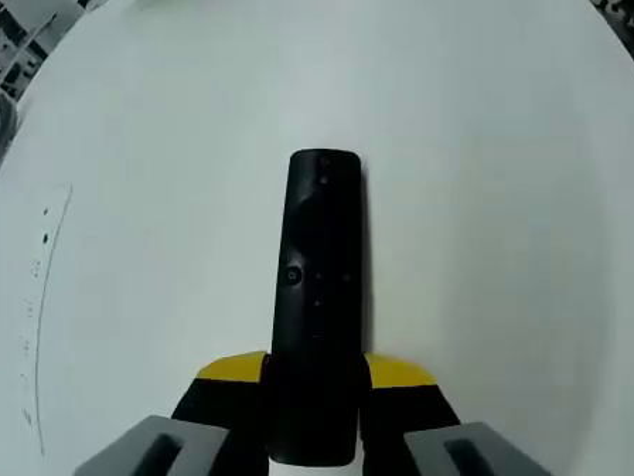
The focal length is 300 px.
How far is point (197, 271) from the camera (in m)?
0.16
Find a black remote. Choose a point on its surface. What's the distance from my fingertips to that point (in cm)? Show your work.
Where the fingertips would meet: at (310, 317), depth ≈ 12.4 cm
Black remote: at (312, 371), depth ≈ 10.0 cm
Forward = object depth - fingertip depth = 10.0 - 12.4 = -2.4 cm
Right of the fingertips ≈ 0.1 cm
Down from the fingertips ≈ 1.3 cm
Total distance = √(forward² + right² + down²) = √((-2.4)² + 0.1² + 1.3²) = 2.7 cm
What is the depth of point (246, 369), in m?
0.09
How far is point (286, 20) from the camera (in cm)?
24.0
